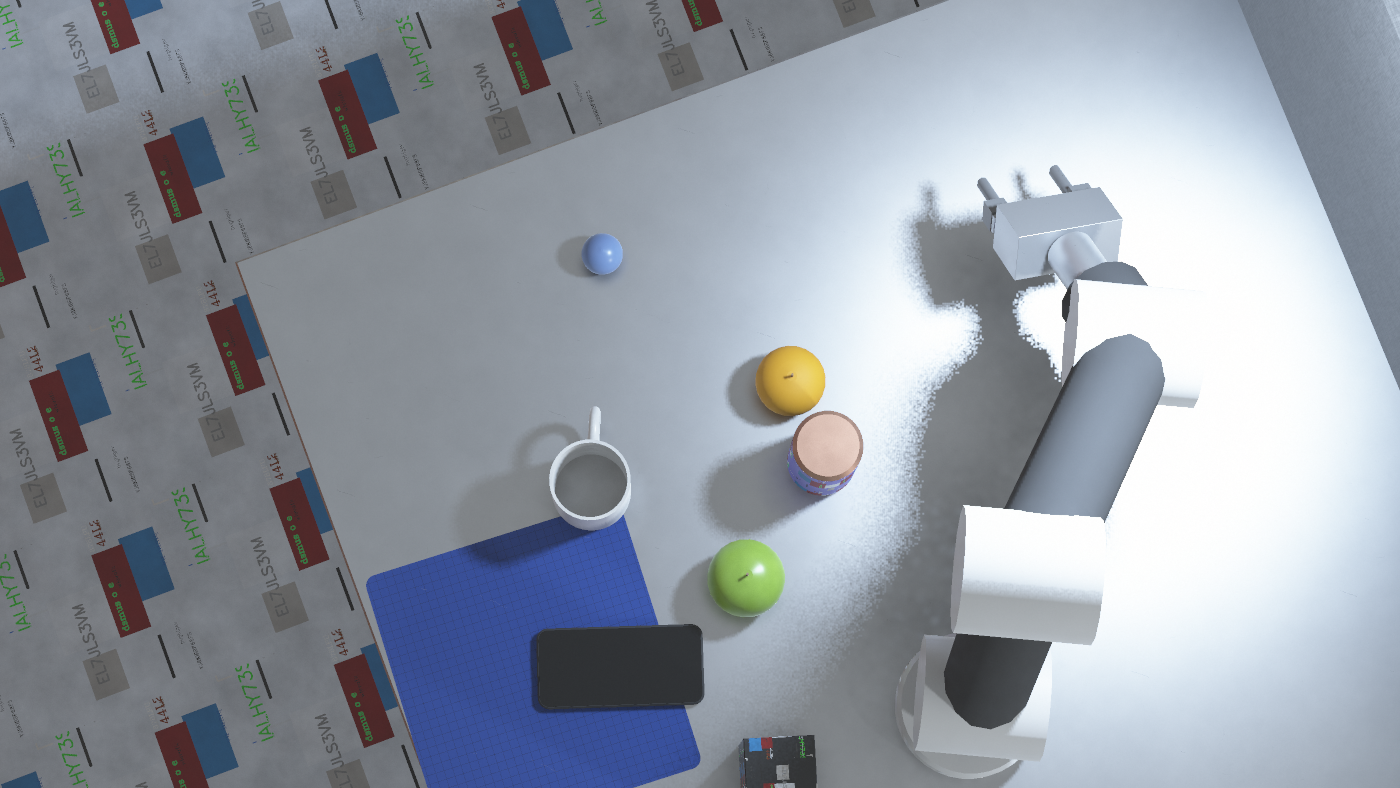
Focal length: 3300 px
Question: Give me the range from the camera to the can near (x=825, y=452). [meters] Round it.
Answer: 3.0

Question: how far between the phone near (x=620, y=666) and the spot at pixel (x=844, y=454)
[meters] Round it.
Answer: 0.3

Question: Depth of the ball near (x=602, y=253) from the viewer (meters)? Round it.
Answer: 3.2

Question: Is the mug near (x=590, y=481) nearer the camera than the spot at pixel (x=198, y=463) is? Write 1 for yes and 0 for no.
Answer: 1

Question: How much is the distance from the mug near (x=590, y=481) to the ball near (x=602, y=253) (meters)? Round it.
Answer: 0.2

